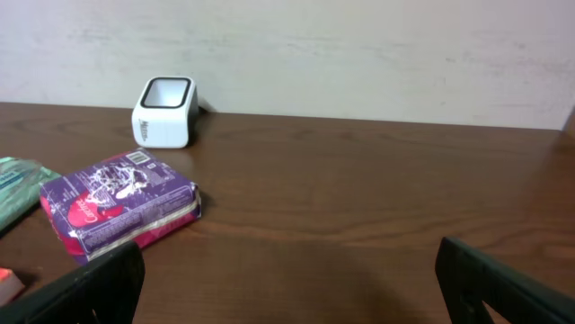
if the hand moves 12 centimetres straight ahead, does it still fall short of the printed barcode @ x=138, y=157 yep
lateral offset of the printed barcode @ x=138, y=157 from the gripper fingers? 17.8 centimetres to the left
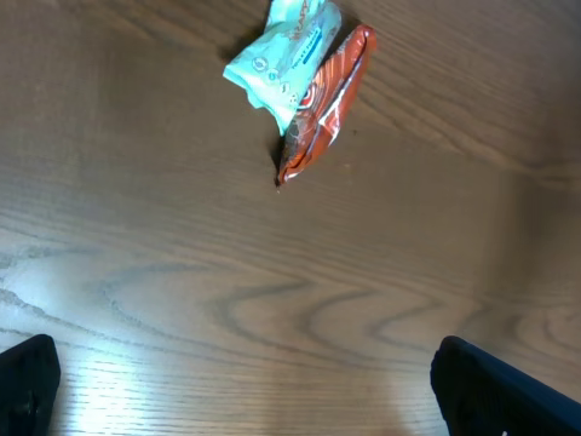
if the hand moves 80 centimetres straight ahead, does it still fall short of the red wrapper @ x=331, y=95 nope
lateral offset of the red wrapper @ x=331, y=95 from the gripper fingers? 8.2 centimetres to the right
